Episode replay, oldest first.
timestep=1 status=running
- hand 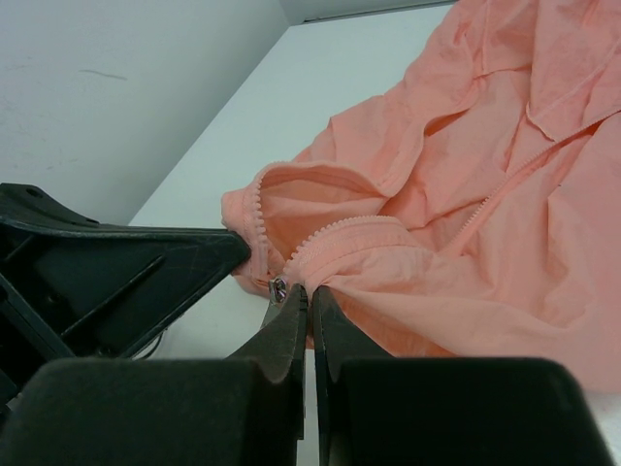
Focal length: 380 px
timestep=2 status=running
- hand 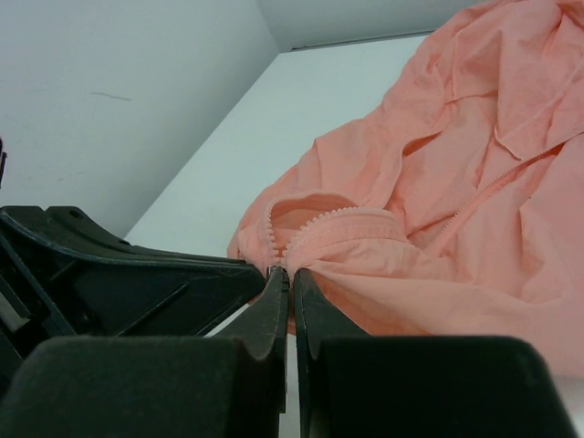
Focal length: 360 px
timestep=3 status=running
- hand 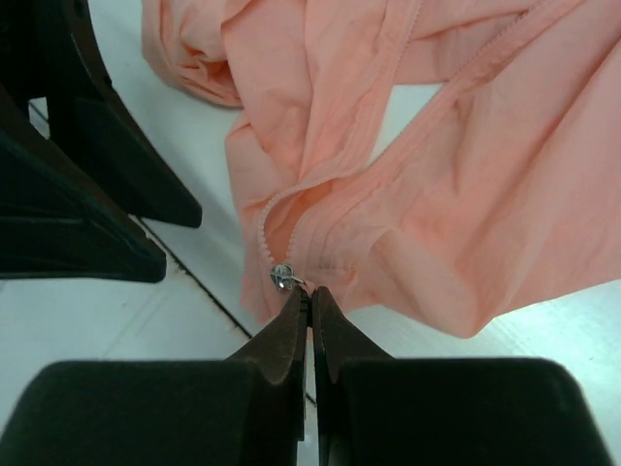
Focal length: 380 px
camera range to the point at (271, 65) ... 26 cm.
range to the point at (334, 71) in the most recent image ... 26 cm.
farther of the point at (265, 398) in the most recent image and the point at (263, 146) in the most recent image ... The point at (263, 146) in the most recent image.
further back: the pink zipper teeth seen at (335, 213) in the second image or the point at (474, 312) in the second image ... The point at (474, 312) in the second image.
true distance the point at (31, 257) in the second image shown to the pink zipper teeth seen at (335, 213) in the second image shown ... 14 cm.
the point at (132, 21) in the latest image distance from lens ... 35 cm.
